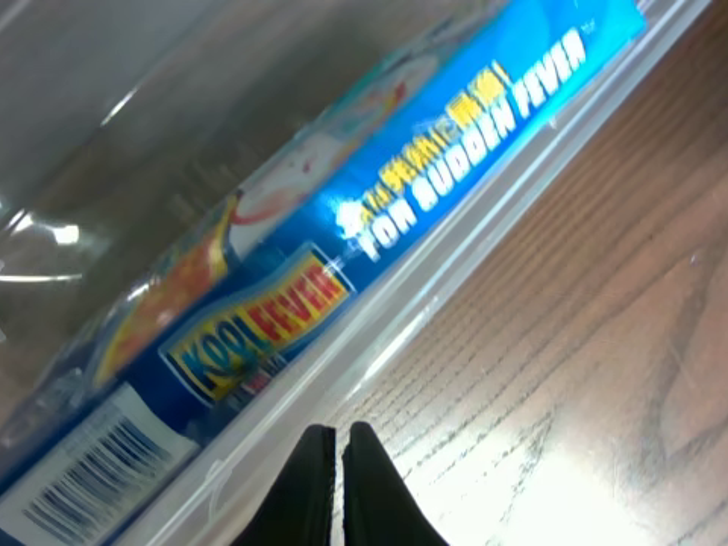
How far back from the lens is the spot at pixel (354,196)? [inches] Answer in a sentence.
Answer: The distance between the lens and the spot at pixel (354,196) is 3.4 inches.
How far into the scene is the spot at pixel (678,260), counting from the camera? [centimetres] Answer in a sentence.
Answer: Seen from the camera, the spot at pixel (678,260) lies at a depth of 21.6 centimetres.
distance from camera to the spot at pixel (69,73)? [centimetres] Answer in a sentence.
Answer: Along the camera's viewing axis, the spot at pixel (69,73) is 18.5 centimetres out.
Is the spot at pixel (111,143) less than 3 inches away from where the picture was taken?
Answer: No.
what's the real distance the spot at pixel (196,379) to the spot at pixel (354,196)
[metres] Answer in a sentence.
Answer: The Euclidean distance from the spot at pixel (196,379) to the spot at pixel (354,196) measures 0.043 metres.
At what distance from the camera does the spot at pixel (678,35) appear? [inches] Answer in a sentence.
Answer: The spot at pixel (678,35) lies at roughly 8.6 inches from the camera.
